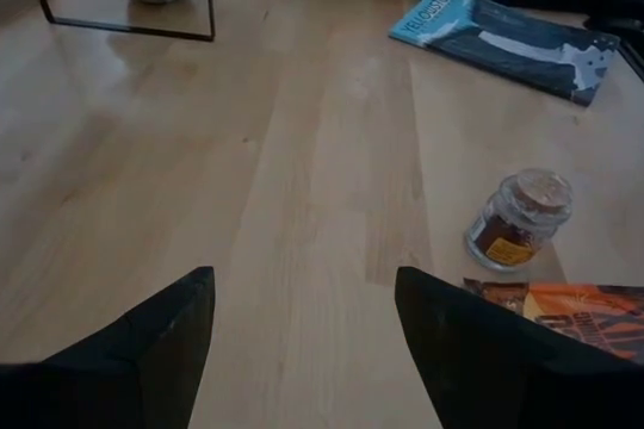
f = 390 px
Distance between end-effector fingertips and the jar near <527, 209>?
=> ~6.6 in
